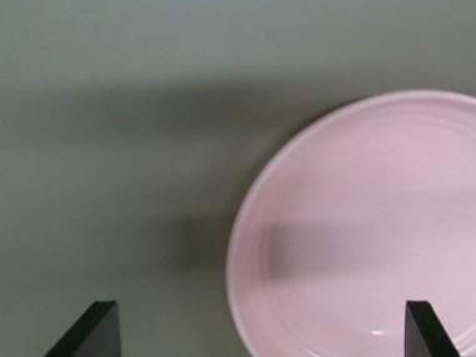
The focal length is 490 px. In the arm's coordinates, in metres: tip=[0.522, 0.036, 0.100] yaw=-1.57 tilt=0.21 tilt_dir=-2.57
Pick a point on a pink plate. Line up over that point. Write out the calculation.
Pink plate: pixel (402, 235)
Where the gripper would land: (253, 200)
Offset right in the image ≈ 0.088 m
Offset up in the image ≈ -0.034 m
Image right, in the arm's axes = (cos(yaw), sin(yaw)) = (cos(-1.57), sin(-1.57)) = (0.001, -1.000)
Image up, in the arm's axes = (-sin(yaw), cos(yaw)) = (1.000, 0.001)
Move = offset right × image right + offset up × image up = 0.088 × (0.001, -1.000) + (-0.034) × (1.000, 0.001) = (-0.034, -0.088) m
Goal = tip + move = (0.522, 0.036) + (-0.034, -0.088) = (0.488, -0.052) m
Distance to move = √((-0.034)² + (-0.088)²) = 0.094 m
Lined up to begin with (within 0.02 m)? 0.094 ≥ 0.02, so no
